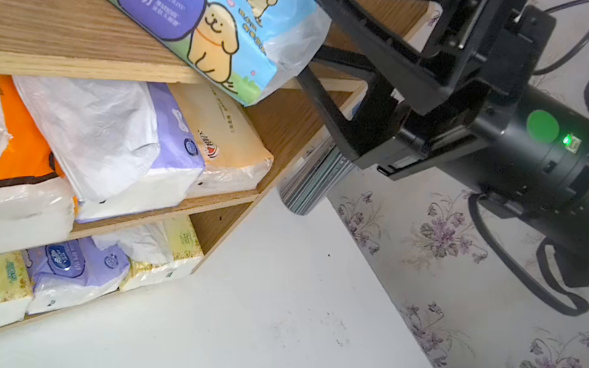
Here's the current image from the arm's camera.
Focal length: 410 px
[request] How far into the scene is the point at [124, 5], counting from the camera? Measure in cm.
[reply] Around 19.7 cm
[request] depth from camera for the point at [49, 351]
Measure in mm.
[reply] Around 373 mm
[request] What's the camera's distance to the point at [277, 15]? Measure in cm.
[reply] Around 21.7 cm
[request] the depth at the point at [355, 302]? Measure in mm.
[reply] Around 715 mm
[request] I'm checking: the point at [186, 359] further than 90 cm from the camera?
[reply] No
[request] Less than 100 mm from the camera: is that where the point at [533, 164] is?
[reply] No
